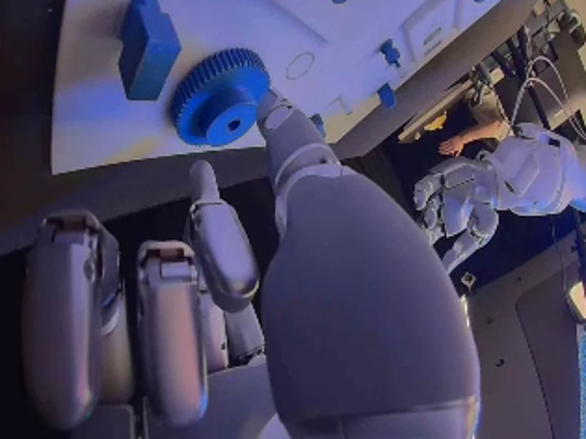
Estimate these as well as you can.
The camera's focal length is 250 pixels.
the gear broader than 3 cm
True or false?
True.
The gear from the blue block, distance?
6.3 cm.
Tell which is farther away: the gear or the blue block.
The gear.
